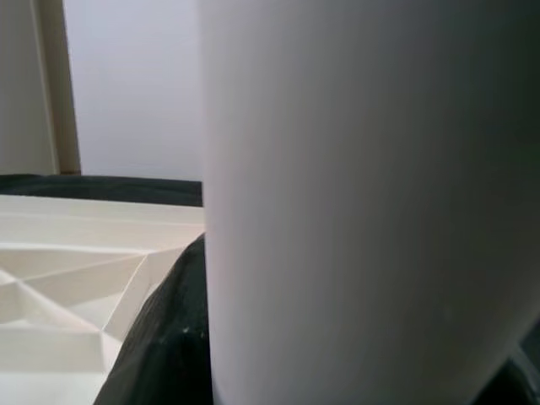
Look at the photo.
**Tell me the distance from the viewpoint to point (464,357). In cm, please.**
6 cm or so.

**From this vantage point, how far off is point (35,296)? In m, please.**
I'd estimate 0.28 m.

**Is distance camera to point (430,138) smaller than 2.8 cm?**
Nope

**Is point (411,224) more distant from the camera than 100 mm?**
Nope

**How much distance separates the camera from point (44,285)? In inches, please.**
About 12 in from the camera.

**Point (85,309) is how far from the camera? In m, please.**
Roughly 0.29 m.

